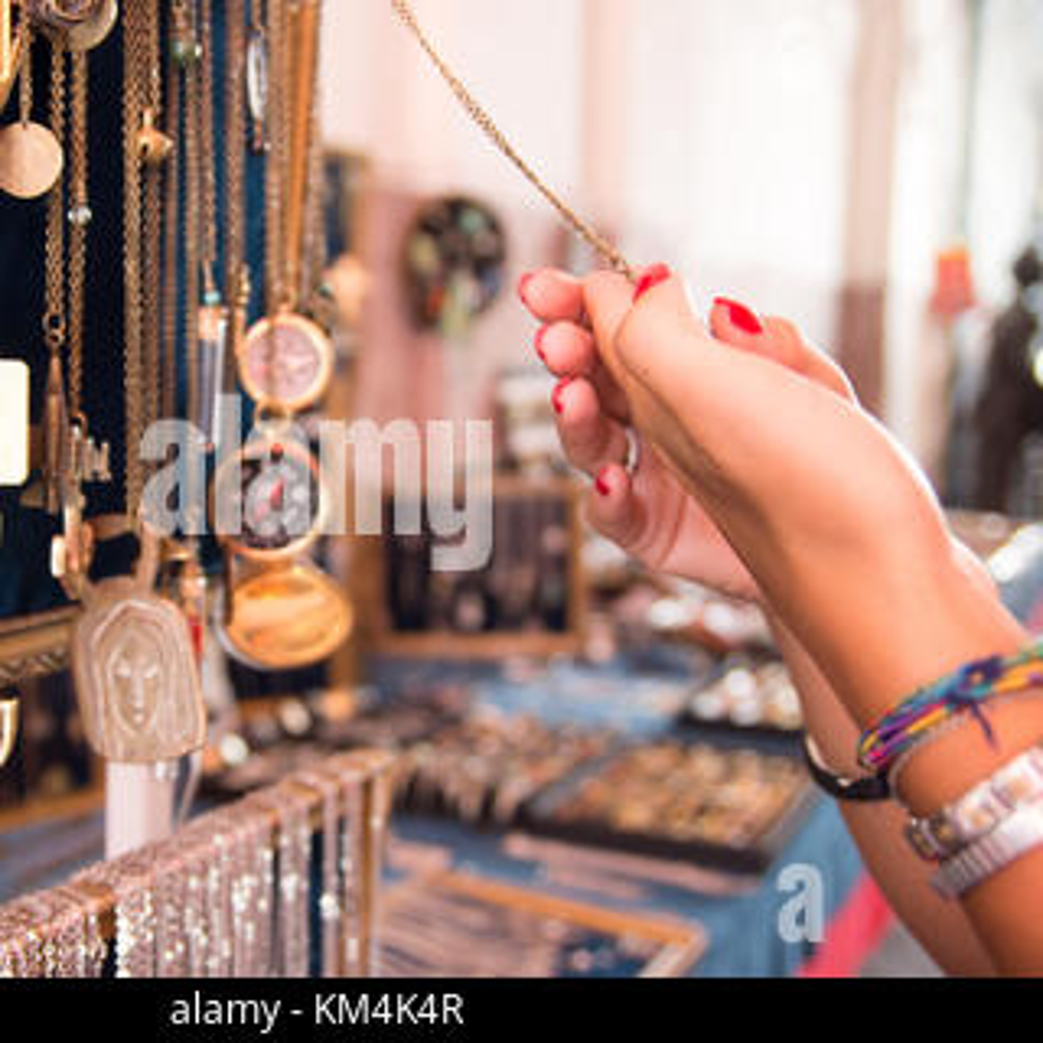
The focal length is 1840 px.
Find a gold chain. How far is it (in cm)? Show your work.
Location: (79, 229)
Endpoints: (76, 409), (79, 50)
Size in pixels = √((79 - 76)² + (409 - 50)²) = 359 px
Physical size ≈ 10.4 cm
Depth = focal length × physical size / size in pixels = 1840 × 10.4 / 359 = 53.3 cm
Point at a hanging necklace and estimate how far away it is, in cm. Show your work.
Location: (66, 324)
Endpoints: (60, 37), (73, 598)
Size in pixels = √((73 - 60)² + (598 - 37)²) = 561 px
Physical size ≈ 15.8 cm
Depth = focal length × physical size / size in pixels = 1840 × 15.8 / 561 = 51.8 cm
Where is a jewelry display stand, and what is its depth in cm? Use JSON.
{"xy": [203, 894], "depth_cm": 55.7}
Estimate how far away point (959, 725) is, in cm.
39.3
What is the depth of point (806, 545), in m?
0.41
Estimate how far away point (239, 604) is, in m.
0.57
